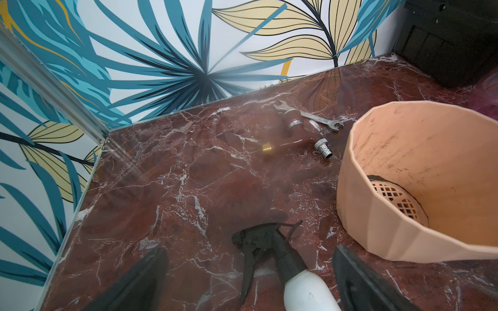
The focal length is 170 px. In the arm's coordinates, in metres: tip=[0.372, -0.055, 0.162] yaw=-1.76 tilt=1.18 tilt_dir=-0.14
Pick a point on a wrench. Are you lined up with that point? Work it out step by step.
Wrench: pixel (331, 123)
Spot straight below the gripper: (263, 286)
Gap right in the picture ≈ 0.146 m
Gap up in the picture ≈ 0.240 m
Picture right, in the arm's axes = (cos(yaw), sin(yaw)) = (cos(-1.76), sin(-1.76)) = (-0.188, -0.982)
Picture up, in the arm's axes = (-sin(yaw), cos(yaw)) = (0.982, -0.188)
Move = gap right · picture right + gap up · picture up = 0.146 · (-0.188, -0.982) + 0.240 · (0.982, -0.188) = (0.208, -0.188) m
Goal = tip + move = (0.372, -0.055) + (0.208, -0.188) = (0.580, -0.243) m
Length of the move = √(0.208² + (-0.188)²) = 0.280 m
Lined up (within 0.02 m)? 0.280 ≥ 0.02, so no
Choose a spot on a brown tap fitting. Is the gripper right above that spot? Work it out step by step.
Brown tap fitting: pixel (301, 137)
Spot straight below the gripper: (263, 286)
Gap right in the picture ≈ 0.080 m
Gap up in the picture ≈ 0.199 m
Picture right, in the arm's axes = (cos(yaw), sin(yaw)) = (cos(-1.76), sin(-1.76)) = (-0.188, -0.982)
Picture up, in the arm's axes = (-sin(yaw), cos(yaw)) = (0.982, -0.188)
Move = gap right · picture right + gap up · picture up = 0.080 · (-0.188, -0.982) + 0.199 · (0.982, -0.188) = (0.180, -0.116) m
Goal = tip + move = (0.372, -0.055) + (0.180, -0.116) = (0.552, -0.171) m
Length of the move = √(0.180² + (-0.116)²) = 0.214 m
Lined up (within 0.02 m)? 0.214 ≥ 0.02, so no
